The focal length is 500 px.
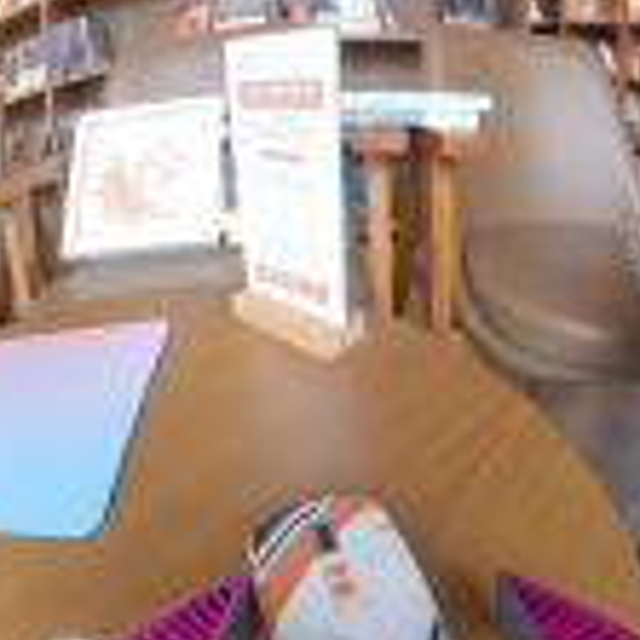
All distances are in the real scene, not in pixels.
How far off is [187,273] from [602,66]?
933mm

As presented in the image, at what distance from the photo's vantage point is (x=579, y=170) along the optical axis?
2.895 feet

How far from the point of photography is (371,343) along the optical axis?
13.78 inches

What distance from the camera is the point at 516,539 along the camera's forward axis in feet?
0.664

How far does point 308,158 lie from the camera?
299 mm

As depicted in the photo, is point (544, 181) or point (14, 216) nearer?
point (14, 216)

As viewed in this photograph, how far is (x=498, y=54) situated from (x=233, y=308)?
79.9 cm

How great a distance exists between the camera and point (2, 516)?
0.735ft

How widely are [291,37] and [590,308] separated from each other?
499 millimetres

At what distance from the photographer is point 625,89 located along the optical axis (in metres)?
2.289

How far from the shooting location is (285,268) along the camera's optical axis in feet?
1.168

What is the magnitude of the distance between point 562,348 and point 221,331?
41.2 cm

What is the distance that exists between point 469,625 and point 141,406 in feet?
0.755

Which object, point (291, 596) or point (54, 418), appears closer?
point (291, 596)

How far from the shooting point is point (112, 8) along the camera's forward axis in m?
1.621

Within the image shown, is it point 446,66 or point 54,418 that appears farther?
point 446,66

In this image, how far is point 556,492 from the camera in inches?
8.80

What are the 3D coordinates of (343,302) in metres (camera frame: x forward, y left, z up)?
(0.329, -0.015, 0.012)

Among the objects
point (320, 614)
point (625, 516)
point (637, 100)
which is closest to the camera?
point (320, 614)

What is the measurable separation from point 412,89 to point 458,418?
1.887 meters

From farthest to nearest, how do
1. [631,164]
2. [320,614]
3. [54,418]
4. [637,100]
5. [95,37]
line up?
[637,100] > [95,37] > [631,164] > [54,418] > [320,614]

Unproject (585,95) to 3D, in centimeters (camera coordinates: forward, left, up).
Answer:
(86.3, -52.1, 48.7)

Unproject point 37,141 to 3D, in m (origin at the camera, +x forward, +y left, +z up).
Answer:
(1.712, 1.158, 0.759)
